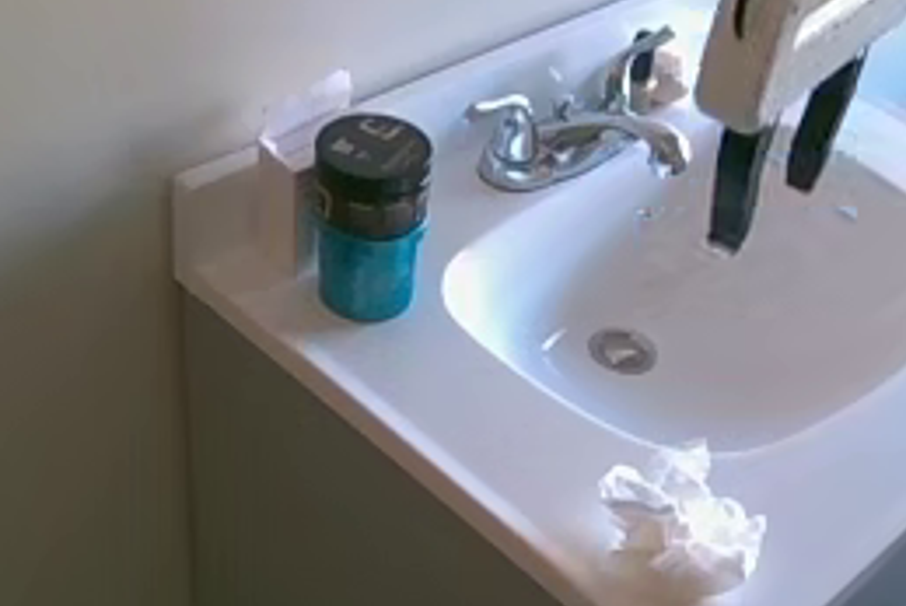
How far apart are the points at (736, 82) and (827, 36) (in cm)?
7.2
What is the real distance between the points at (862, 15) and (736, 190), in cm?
11.3
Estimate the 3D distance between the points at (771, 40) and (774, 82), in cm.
3.0
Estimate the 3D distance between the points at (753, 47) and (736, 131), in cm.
7.8
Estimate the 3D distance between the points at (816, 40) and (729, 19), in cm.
6.3
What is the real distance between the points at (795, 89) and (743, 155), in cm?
4.9
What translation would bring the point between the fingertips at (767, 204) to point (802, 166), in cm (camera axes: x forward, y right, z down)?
1.9, 2.5, -2.6
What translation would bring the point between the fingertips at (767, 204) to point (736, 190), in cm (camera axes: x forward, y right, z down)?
-5.8, -2.8, 0.0
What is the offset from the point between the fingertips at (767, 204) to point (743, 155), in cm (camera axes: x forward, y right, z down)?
-7.7, -2.7, -1.7
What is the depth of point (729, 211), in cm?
76.8
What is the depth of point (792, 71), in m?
0.687
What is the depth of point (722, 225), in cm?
77.9
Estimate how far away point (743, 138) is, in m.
0.728
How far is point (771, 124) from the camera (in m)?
0.720
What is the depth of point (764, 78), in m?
0.662
